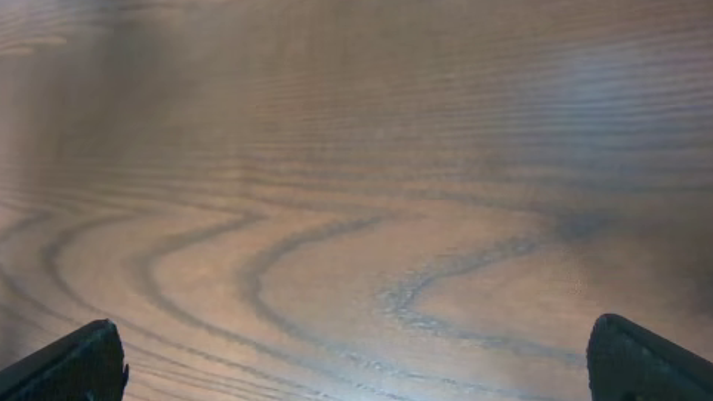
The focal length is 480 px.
Query: Where along the depth axis is pixel (326, 170), counting from the camera?
A: 29.2 centimeters
B: 16.7 centimeters
C: 90.1 centimeters
D: 51.3 centimeters
Result: A
Query: Depth to pixel (610, 221), please.
A: 21.9 centimeters
B: 35.7 centimeters
Result: A
Query: In this picture, how far from the camera is pixel (459, 133)?
A: 13.9 centimeters
B: 26.2 centimeters
Result: B
Query: Farther one, pixel (407, 39) or pixel (690, 150)?
A: pixel (407, 39)
B: pixel (690, 150)
Result: A
Query: Which one is farther, camera-wise: pixel (262, 172) or pixel (406, 309)?
A: pixel (406, 309)
B: pixel (262, 172)
Result: B
